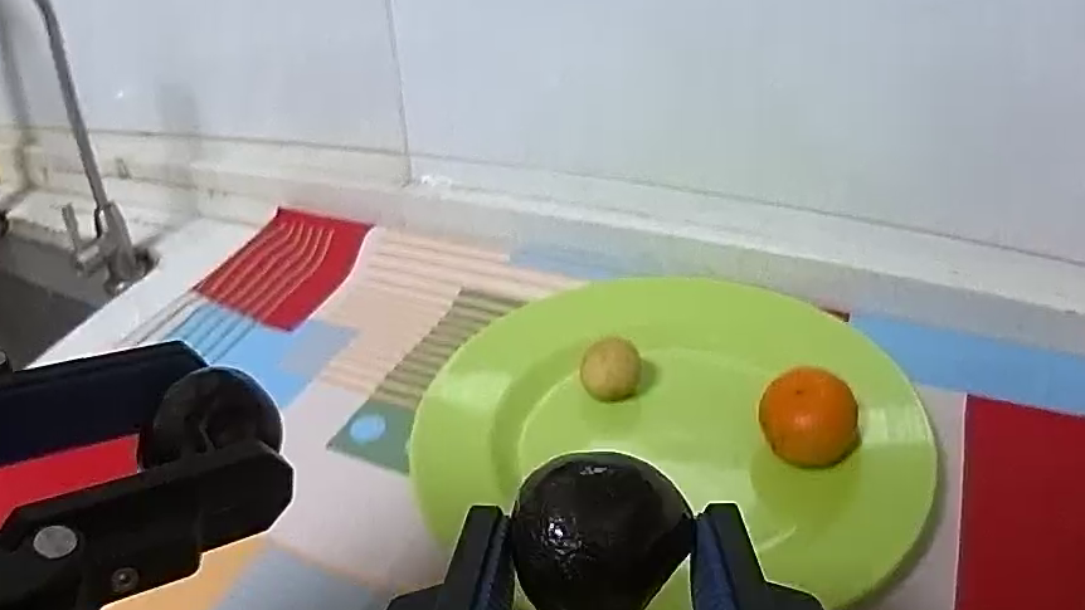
**At a 8 centimeters opening, is the orange at (811, 405) narrow enough for the gripper fingers?
A. Yes B. No**
A

**In the wrist camera image, does the tap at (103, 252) need to be moved right or left to be at the green plate at (510, 405)?
A. left B. right**
B

**On the image's horizontal axis, does the tap fall left or right of the orange at (811, 405)?
A. left B. right**
A

**With the orange at (811, 405) as the destination, does the tap travel closer to the camera or farther from the camera?
A. closer B. farther**
A

